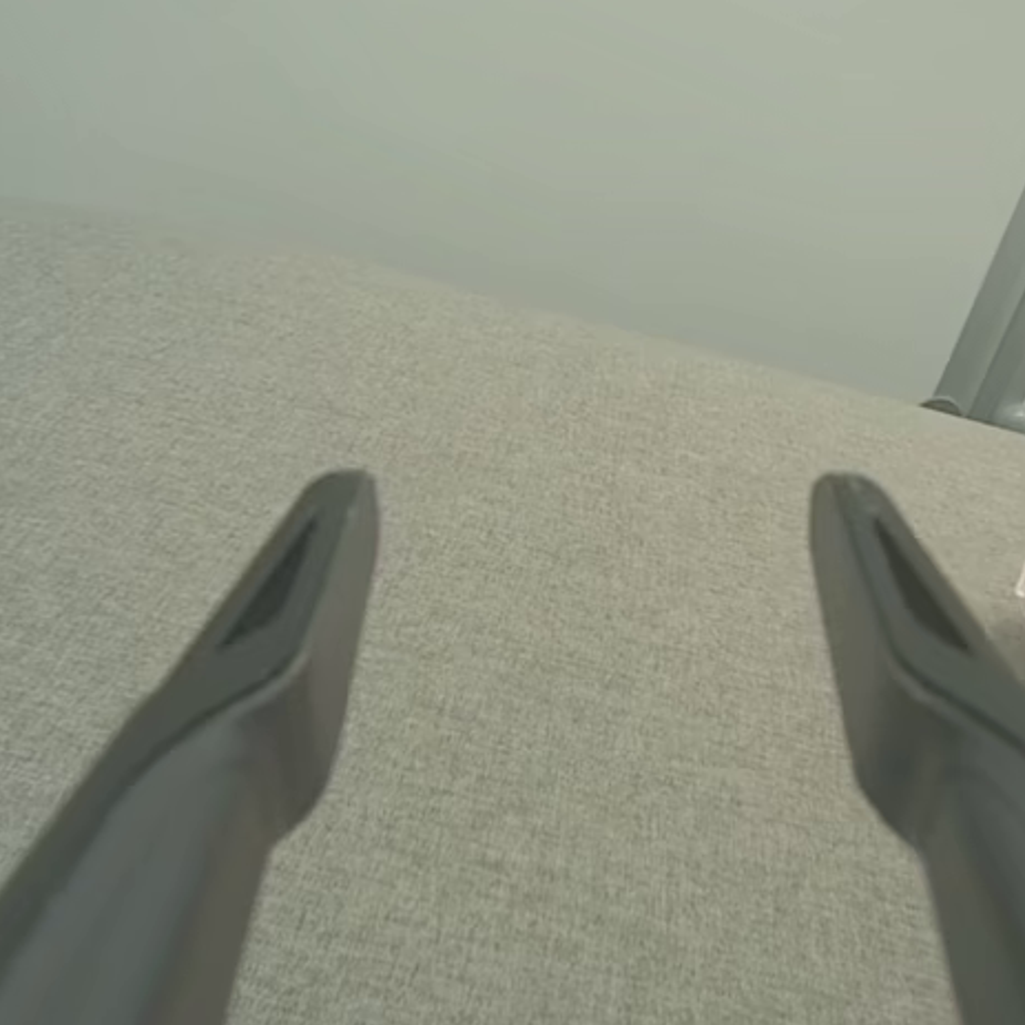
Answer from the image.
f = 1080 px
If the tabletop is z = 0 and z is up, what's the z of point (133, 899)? ~13.9 cm
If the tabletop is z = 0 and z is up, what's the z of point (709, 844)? ~0.0 cm
